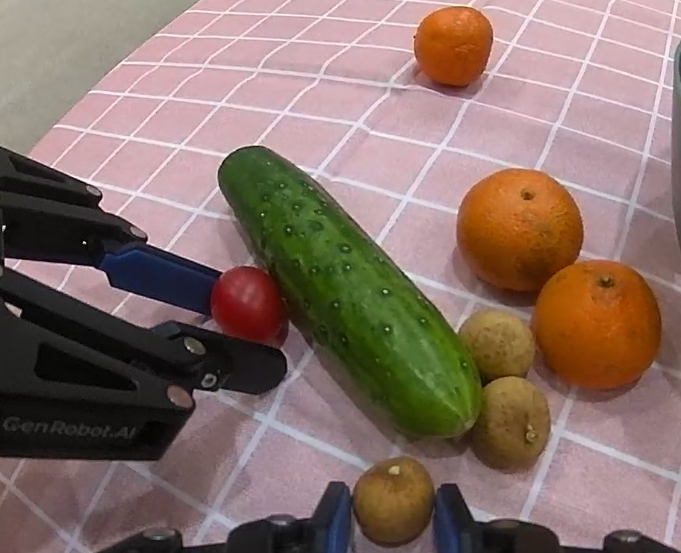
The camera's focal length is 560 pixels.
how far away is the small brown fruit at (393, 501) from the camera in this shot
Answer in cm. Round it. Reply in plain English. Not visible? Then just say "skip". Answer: Looking through the camera, the small brown fruit at (393, 501) is about 14 cm away.
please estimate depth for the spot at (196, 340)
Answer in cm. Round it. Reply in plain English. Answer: The spot at (196, 340) has a depth from the camera of 16 cm.
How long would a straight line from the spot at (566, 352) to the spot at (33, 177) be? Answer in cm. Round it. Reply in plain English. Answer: distance from the spot at (566, 352) to the spot at (33, 177) is roughly 19 cm
